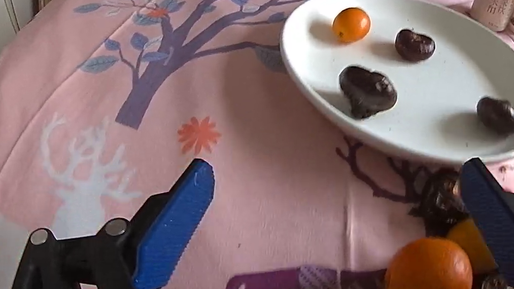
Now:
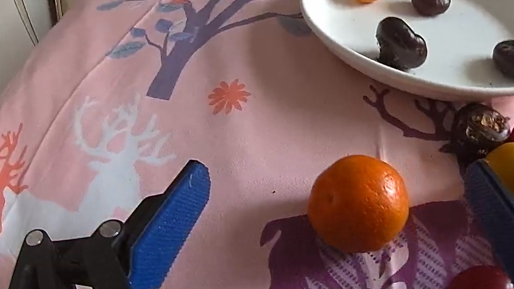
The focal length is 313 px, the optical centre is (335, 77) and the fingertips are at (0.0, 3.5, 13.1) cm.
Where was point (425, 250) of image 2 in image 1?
out of view
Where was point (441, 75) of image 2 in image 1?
[416, 132]
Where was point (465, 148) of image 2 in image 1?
[433, 216]
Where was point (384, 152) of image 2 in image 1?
[352, 212]
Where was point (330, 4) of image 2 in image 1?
[311, 40]
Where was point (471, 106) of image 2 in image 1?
[444, 172]
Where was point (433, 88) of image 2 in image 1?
[406, 150]
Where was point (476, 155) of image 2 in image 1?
[444, 224]
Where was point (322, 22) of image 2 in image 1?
[299, 62]
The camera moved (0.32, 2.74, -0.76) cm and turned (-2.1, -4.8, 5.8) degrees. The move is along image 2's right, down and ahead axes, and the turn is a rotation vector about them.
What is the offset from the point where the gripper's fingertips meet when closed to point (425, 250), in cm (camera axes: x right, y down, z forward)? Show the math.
Match in image 1: out of view, so can't triangulate
Estimated depth ≈ 13.7 cm
Right of the camera ≈ 4.6 cm
Down from the camera ≈ 8.8 cm
From the fingertips = (right, down, depth) − fingertips = (4.6, 8.8, 13.7) − (0.0, 3.5, 13.1) = (4.6, 5.3, 0.6) cm
Between the fingers? no
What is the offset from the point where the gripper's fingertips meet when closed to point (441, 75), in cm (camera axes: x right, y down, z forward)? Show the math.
Match in image 1: (416, 132)
Lens distortion: too large to triangulate
Estimated depth ≈ 23.3 cm
Right of the camera ≈ 8.2 cm
Down from the camera ≈ -0.1 cm
From the fingertips = (right, down, depth) − fingertips = (8.2, -0.1, 23.3) − (0.0, 3.5, 13.1) = (8.2, -3.6, 10.2) cm
Between the fingers? no
